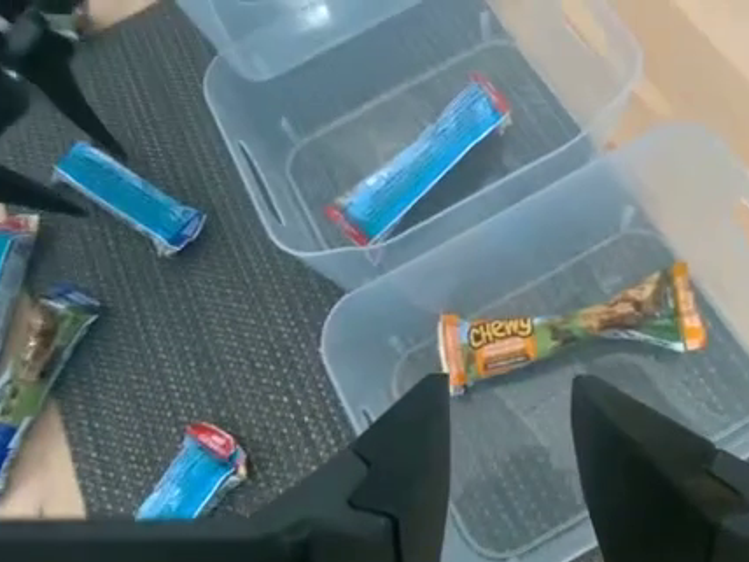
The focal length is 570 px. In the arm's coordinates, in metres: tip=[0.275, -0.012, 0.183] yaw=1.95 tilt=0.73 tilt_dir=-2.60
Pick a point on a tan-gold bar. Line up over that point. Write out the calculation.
Tan-gold bar: at (571, 330)
Going straight down, the gripper lands at: (522, 486)
Gap right in the picture ≈ 0.028 m
Gap up in the picture ≈ 0.073 m
Picture right, in the arm's axes = (cos(yaw), sin(yaw)) = (cos(1.95), sin(1.95)) = (-0.370, 0.929)
Picture up, in the arm's axes = (-sin(yaw), cos(yaw)) = (-0.929, -0.370)
Move = gap right × picture right + gap up × picture up = 0.028 × (-0.370, 0.929) + 0.073 × (-0.929, -0.370) = (-0.078, -0.001) m
Goal = tip + move = (0.275, -0.012) + (-0.078, -0.001) = (0.197, -0.013) m
Length of the move = √((-0.078)² + (-0.001)²) = 0.078 m
Lined up before the move (within 0.02 m)? 0.078 ≥ 0.02, so no
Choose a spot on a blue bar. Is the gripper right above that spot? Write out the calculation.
Blue bar: at (413, 158)
Going straight down, the gripper lands at: (522, 486)
Gap right in the picture ≈ -0.051 m
Gap up in the picture ≈ 0.174 m
Picture right, in the arm's axes = (cos(yaw), sin(yaw)) = (cos(1.95), sin(1.95)) = (-0.370, 0.929)
Picture up, in the arm's axes = (-sin(yaw), cos(yaw)) = (-0.929, -0.370)
Move = gap right × picture right + gap up × picture up = -0.051 × (-0.370, 0.929) + 0.174 × (-0.929, -0.370) = (-0.143, -0.112) m
Goal = tip + move = (0.275, -0.012) + (-0.143, -0.112) = (0.132, -0.124) m
Length of the move = √((-0.143)² + (-0.112)²) = 0.182 m
Lined up (within 0.02 m)? 0.182 ≥ 0.02, so no
